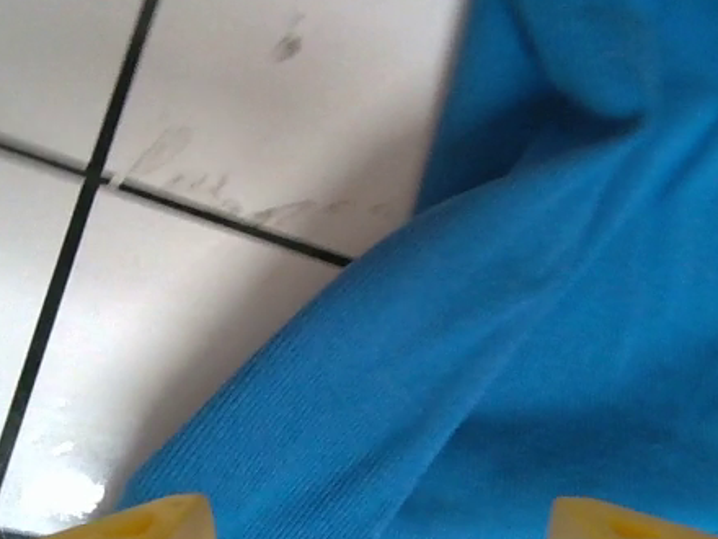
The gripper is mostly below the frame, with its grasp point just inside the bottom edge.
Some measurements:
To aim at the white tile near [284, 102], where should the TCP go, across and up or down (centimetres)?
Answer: left 2.6 and up 4.0
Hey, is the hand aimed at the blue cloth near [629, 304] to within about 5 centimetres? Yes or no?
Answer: No.
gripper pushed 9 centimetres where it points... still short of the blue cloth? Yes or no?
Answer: Yes.
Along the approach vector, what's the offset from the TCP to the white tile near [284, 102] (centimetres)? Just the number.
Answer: 11.7
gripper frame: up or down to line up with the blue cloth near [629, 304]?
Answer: down
